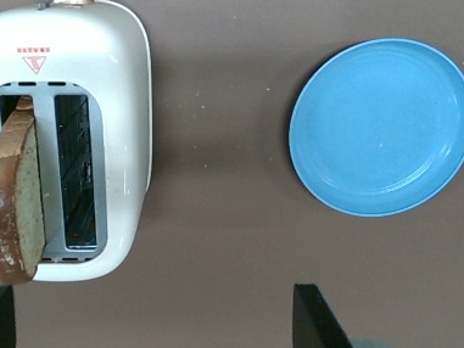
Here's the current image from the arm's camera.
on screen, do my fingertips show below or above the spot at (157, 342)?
The fingertips appear above the spot at (157, 342) in the shot.
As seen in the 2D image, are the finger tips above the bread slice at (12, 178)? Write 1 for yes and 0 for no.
0.
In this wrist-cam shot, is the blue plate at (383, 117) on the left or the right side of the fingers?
Hmm, right.
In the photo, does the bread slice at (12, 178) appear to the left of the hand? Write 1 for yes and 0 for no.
1
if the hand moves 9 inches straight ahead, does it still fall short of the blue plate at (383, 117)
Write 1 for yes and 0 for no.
1
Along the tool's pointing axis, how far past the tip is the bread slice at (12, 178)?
137 millimeters along the approach axis.
